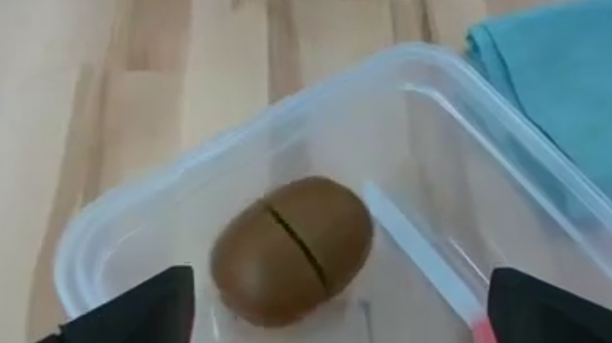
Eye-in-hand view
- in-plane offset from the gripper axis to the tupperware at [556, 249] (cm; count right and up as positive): (10.9, -5.1)
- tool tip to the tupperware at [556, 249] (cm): 17.5
